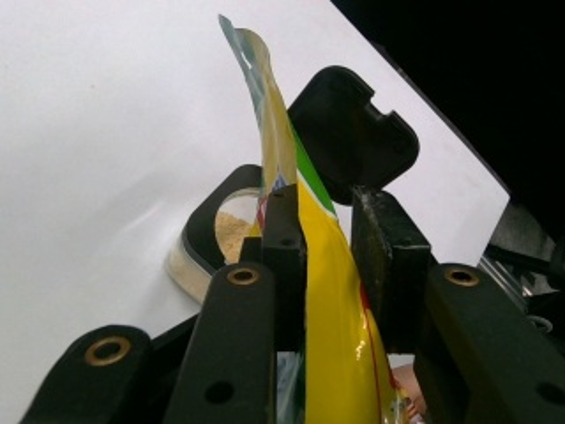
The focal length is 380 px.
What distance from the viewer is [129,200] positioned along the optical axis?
0.947ft

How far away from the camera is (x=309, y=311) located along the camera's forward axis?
8.2 centimetres

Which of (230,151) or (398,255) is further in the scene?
(230,151)

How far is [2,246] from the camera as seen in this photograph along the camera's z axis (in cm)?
24.6

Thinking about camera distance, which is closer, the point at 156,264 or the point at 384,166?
the point at 384,166

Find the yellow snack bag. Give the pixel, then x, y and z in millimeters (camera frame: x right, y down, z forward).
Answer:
[331,292], at (11, 18, 84)

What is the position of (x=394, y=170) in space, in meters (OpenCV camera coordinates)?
(0.064, -0.024, 0.216)

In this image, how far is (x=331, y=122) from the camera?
219mm

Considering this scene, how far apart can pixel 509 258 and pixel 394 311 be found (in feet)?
5.01

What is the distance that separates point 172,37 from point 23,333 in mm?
270

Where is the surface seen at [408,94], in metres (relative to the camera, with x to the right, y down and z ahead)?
(0.156, -0.145, 0.469)

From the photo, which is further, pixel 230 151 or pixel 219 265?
pixel 230 151

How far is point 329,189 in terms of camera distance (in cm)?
24.8

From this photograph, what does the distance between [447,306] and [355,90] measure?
0.16 m

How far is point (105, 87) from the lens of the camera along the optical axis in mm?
312

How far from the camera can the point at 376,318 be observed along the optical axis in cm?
8.4

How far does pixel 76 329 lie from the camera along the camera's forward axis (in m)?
0.25

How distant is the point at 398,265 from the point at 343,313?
1.5 cm

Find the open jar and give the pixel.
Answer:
(219,234)
